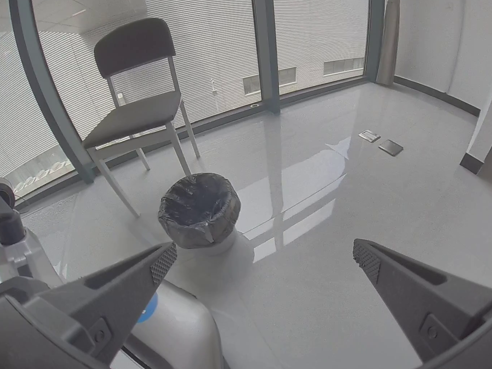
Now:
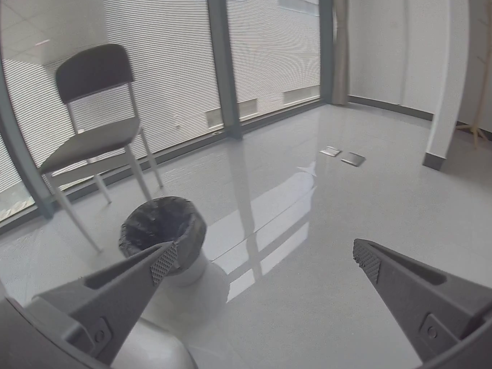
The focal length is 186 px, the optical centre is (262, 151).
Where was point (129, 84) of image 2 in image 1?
[169, 58]
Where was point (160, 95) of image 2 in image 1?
[198, 65]
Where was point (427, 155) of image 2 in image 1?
[466, 156]
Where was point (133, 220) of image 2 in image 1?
[172, 194]
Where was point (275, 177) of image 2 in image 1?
[309, 156]
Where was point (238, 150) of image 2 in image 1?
[275, 125]
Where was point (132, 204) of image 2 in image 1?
[171, 174]
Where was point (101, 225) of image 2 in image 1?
[139, 191]
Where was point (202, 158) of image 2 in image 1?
[238, 129]
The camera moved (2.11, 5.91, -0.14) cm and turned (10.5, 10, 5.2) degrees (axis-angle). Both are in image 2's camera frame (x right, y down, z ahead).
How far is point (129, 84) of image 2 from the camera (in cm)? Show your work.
Same point in image 1: (169, 58)
Lens distortion: too large to triangulate
Depth ≈ 75.1 cm
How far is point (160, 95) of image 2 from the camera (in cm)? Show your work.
Same point in image 1: (198, 65)
Lens distortion: too large to triangulate
Depth ≈ 117.4 cm
